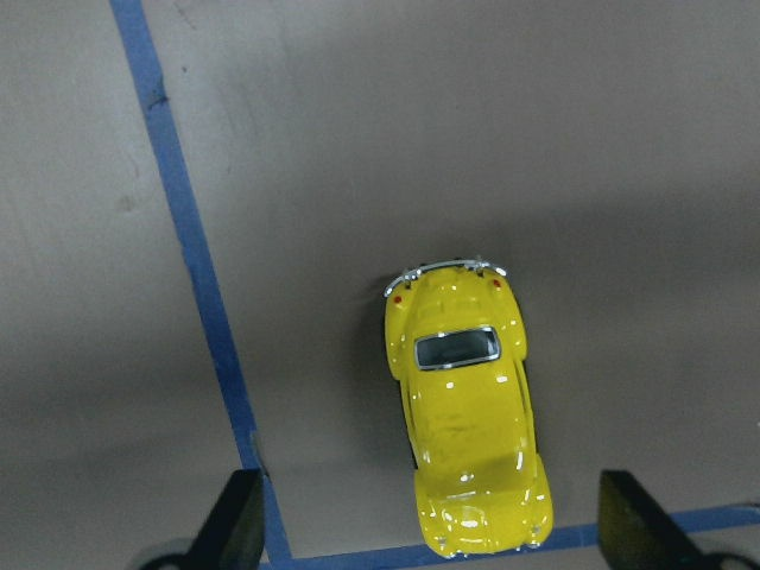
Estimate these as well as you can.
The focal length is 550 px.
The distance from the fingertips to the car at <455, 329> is 4.7 cm.
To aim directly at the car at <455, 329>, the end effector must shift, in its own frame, up.
